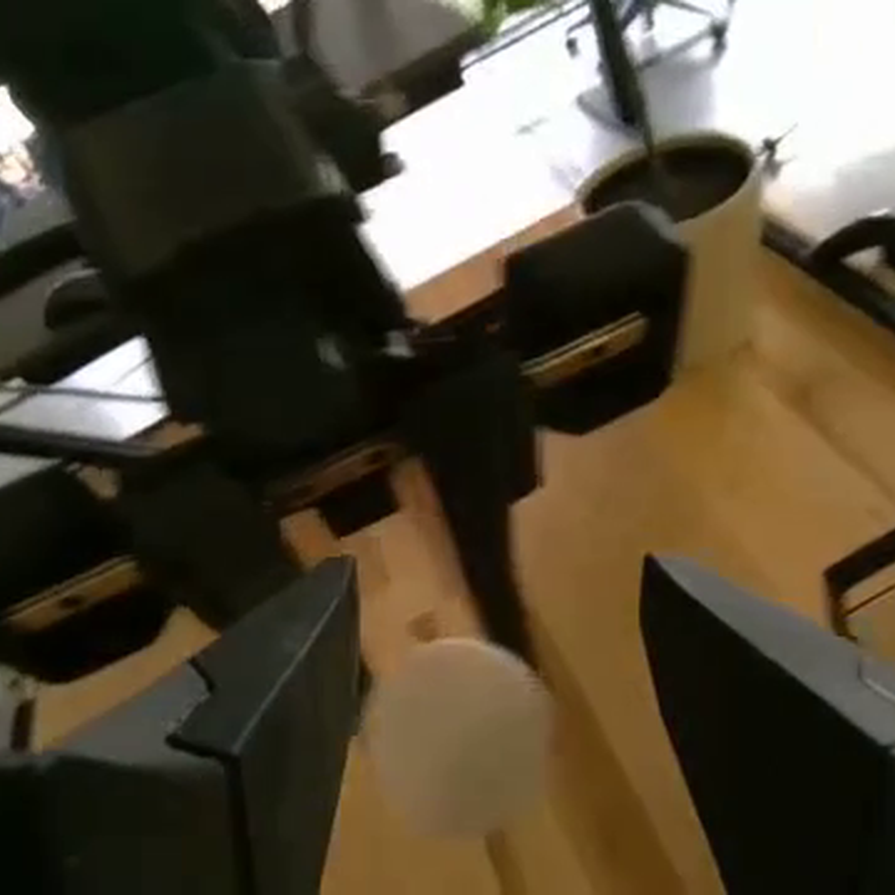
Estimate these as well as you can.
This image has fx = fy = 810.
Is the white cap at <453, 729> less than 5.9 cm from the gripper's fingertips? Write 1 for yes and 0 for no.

1

